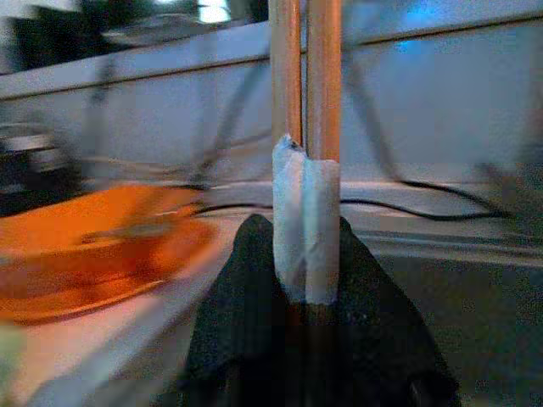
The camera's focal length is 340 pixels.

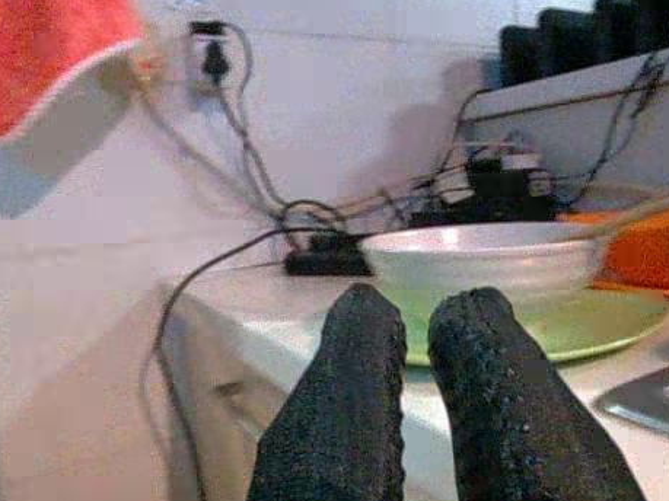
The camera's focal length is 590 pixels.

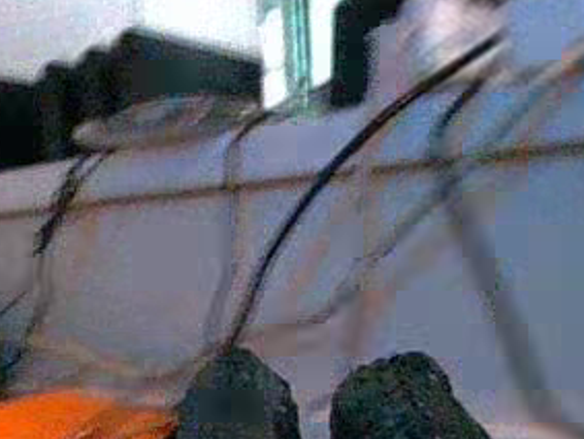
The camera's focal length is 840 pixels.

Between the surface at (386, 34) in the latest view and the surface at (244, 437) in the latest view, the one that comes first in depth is the surface at (244, 437) in the latest view.
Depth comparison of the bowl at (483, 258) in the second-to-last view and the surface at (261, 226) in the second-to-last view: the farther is the surface at (261, 226) in the second-to-last view.
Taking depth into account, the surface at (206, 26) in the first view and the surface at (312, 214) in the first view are 0.421 m apart.
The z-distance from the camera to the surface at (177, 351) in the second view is 0.746 m.
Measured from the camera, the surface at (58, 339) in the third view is 0.716 m away.
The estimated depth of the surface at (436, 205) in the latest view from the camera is 0.466 m.
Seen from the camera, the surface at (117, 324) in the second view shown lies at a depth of 0.787 m.
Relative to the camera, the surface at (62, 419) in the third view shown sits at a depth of 0.524 m.
